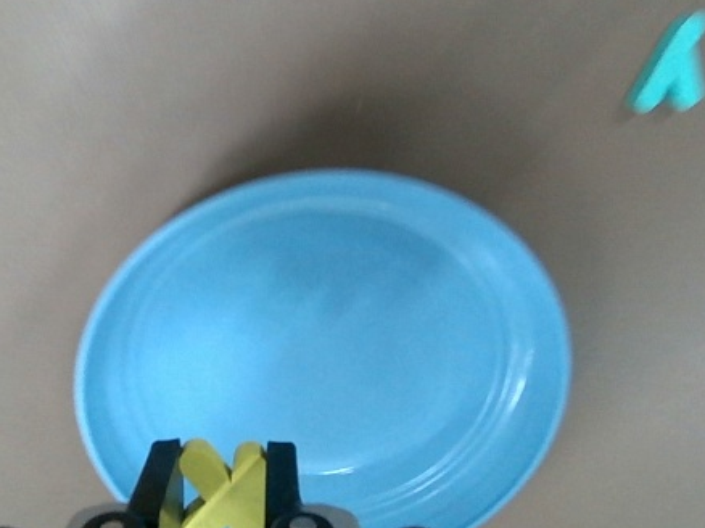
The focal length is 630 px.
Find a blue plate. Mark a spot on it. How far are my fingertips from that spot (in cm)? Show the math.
Where the fingertips would meet: pixel (221, 478), depth ≈ 16.4 cm
Blue plate: pixel (354, 316), depth ≈ 25.8 cm
Ahead = object depth − fingertip depth = 25.8 − 16.4 = 9.4 cm
Right of the fingertips ≈ 4.9 cm
Down from the fingertips ≈ -3.2 cm
Total distance = √(ahead² + right² + down²) = √(9.4² + 4.9² + (-3.2)²) = 11.1 cm
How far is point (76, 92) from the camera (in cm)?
22.7
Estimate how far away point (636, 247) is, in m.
0.257
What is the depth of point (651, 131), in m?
0.239
